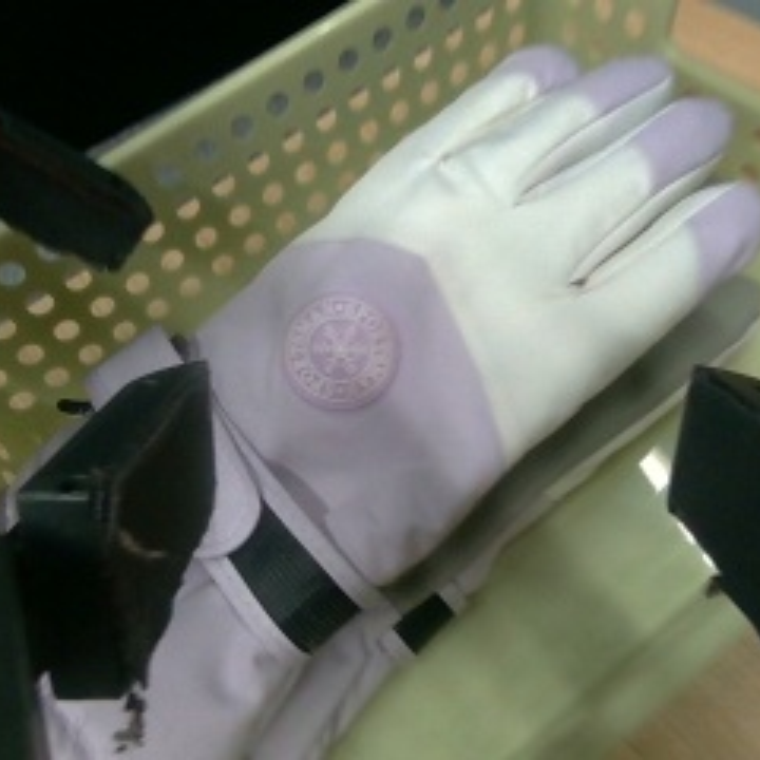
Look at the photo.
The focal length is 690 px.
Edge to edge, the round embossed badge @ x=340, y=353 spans 1.1 in.
